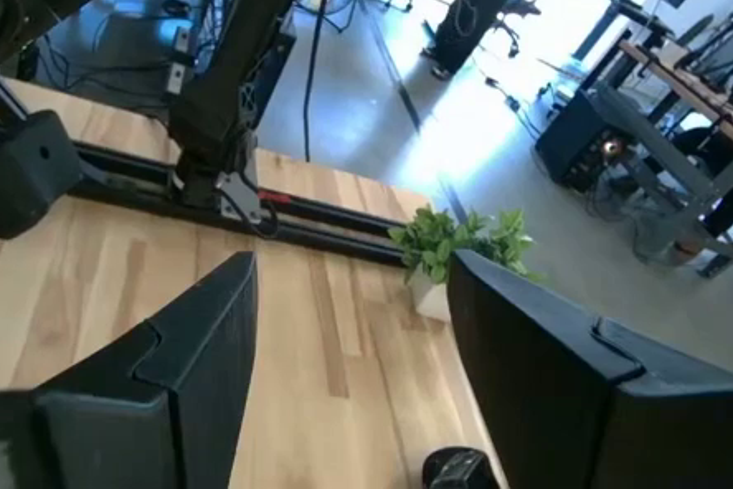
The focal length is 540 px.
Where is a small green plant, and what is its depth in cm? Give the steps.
Pixel: (433, 235)
Opposite edges: (400, 247), (532, 242)
Apparent size = sqrt((532 - 400)^2 + (247 - 242)^2) = 132 px
Physical size: about 15.4 cm
Depth = focal length * physical size / apparent size = 540 * 15.4 / 132 = 63.0 cm
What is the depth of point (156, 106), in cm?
215.2
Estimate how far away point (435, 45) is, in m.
4.153
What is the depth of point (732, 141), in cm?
281.1
